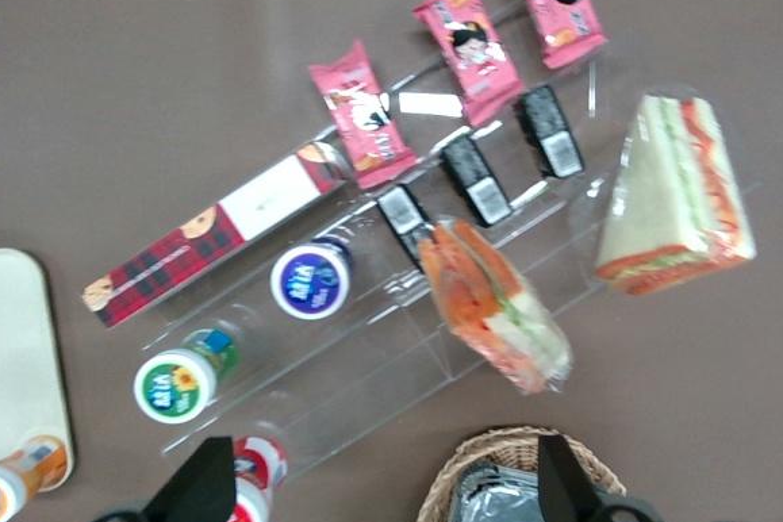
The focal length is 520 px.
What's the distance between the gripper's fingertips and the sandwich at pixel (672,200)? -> 0.244 metres.
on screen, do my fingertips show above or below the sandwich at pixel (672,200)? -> Below.
